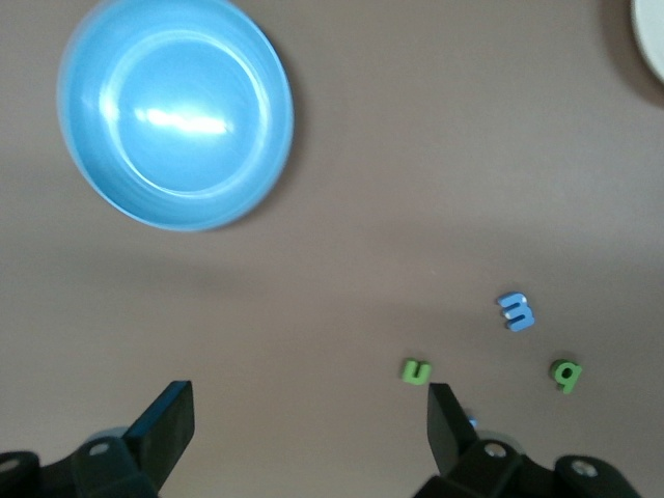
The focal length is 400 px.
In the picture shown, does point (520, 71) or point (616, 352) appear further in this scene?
point (616, 352)

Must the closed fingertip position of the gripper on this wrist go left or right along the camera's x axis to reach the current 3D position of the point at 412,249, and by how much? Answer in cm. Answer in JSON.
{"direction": "right", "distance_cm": 8.3}

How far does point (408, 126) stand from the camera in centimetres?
36.0

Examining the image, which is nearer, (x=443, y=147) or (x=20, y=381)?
(x=443, y=147)

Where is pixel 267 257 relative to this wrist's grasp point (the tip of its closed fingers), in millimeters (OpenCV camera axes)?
(-54, -58, 219)

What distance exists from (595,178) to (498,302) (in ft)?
0.470

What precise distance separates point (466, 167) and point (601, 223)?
5.51 inches

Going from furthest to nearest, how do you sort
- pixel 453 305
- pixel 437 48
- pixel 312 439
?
1. pixel 312 439
2. pixel 453 305
3. pixel 437 48

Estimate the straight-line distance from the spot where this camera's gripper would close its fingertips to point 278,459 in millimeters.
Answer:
305

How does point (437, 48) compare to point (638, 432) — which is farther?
point (638, 432)

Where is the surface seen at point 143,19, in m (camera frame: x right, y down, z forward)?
(-0.160, -0.196, 0.333)

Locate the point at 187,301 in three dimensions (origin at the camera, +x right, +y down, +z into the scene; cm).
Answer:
(-14.4, 4.7, 39.1)

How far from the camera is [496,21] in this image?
34.3 centimetres

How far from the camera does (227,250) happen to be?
1.253 ft

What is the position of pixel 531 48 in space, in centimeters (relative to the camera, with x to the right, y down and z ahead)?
(17.1, -17.9, 34.7)

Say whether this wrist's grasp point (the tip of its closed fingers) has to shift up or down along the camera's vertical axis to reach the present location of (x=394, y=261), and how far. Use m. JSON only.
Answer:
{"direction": "up", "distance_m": 0.054}

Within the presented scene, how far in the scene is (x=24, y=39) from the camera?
0.349 m

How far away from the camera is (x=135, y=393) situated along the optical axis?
0.410m

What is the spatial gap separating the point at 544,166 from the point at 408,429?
0.290 metres

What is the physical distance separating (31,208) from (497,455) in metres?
0.438

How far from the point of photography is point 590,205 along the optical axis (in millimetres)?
372

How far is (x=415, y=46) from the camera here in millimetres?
347

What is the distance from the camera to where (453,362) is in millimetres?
401

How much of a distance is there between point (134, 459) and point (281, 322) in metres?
0.288

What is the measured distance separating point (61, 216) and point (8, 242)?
5.9 centimetres

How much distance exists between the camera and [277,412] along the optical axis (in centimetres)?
41.2

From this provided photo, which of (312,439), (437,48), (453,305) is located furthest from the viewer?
(312,439)
